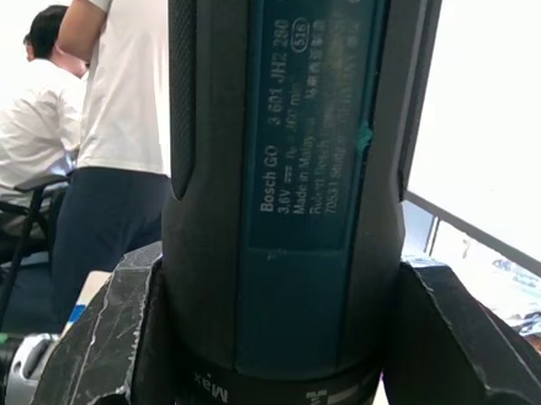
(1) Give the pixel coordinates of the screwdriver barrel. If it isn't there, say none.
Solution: column 286, row 155
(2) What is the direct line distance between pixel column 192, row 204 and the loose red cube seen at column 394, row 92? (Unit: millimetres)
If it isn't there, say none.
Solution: none
